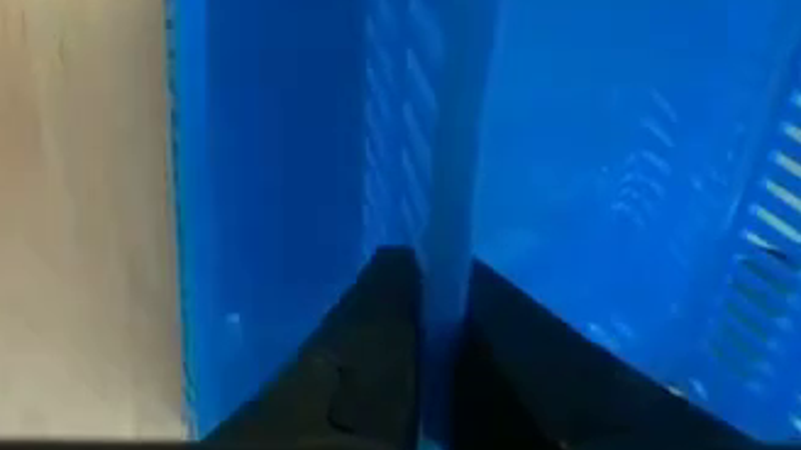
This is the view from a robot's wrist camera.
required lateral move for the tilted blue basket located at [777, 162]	right
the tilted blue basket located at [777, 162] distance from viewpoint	0.168 m
